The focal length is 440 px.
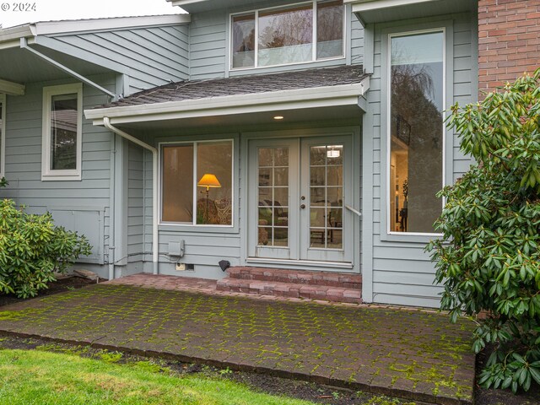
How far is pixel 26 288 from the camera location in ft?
19.5

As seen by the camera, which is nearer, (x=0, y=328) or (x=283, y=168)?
(x=0, y=328)

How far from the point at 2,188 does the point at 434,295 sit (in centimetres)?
772

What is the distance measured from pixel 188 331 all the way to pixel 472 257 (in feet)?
8.97

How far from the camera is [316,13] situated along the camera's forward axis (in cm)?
744

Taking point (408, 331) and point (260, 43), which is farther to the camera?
point (260, 43)

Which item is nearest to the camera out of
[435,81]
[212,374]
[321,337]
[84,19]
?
[212,374]

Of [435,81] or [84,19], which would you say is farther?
[84,19]

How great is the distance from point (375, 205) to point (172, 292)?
10.2 feet

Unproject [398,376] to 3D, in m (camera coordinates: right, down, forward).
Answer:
(0.96, 1.30, 3.28)

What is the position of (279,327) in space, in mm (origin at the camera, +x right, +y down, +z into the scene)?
(101, 1301, 4547)

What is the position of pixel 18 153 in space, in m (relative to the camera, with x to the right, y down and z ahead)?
(-4.65, -0.91, 8.09)

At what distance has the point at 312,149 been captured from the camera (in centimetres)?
676

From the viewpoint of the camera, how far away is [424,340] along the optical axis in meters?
4.17

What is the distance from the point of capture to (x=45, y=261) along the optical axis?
6.22 m

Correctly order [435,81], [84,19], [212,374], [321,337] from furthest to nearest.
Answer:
1. [84,19]
2. [435,81]
3. [321,337]
4. [212,374]

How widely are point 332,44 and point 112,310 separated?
5309mm

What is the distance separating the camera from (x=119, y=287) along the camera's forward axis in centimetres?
659

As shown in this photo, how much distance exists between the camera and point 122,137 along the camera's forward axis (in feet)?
23.7

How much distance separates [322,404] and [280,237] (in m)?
4.07

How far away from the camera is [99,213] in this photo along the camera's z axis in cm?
730

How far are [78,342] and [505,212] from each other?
3.87 meters

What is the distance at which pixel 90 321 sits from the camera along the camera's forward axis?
4785 mm
